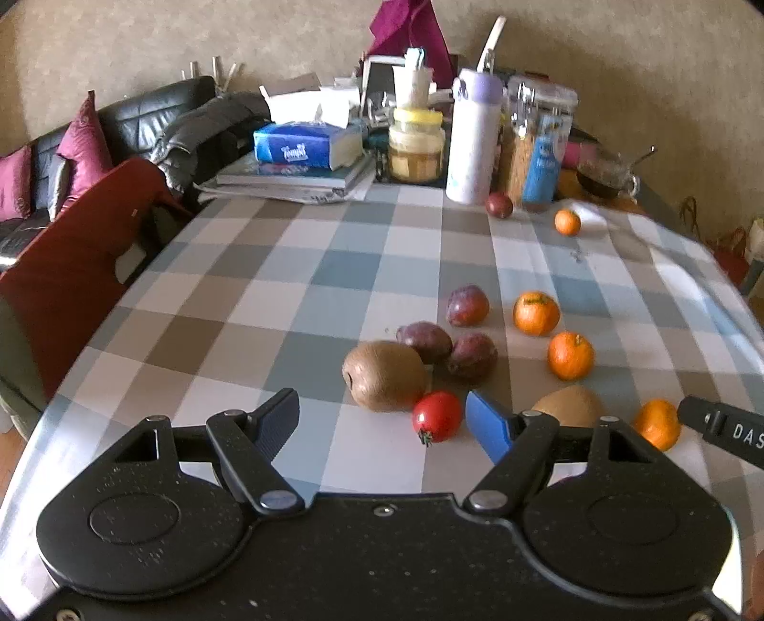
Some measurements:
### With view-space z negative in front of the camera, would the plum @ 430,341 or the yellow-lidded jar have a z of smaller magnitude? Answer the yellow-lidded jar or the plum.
The plum.

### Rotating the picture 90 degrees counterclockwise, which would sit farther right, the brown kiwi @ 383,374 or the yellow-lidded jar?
The brown kiwi.

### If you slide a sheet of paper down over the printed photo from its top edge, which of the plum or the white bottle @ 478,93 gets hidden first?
The white bottle.

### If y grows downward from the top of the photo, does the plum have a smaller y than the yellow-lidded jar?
No.

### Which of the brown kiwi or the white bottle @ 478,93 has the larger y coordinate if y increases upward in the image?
The white bottle.

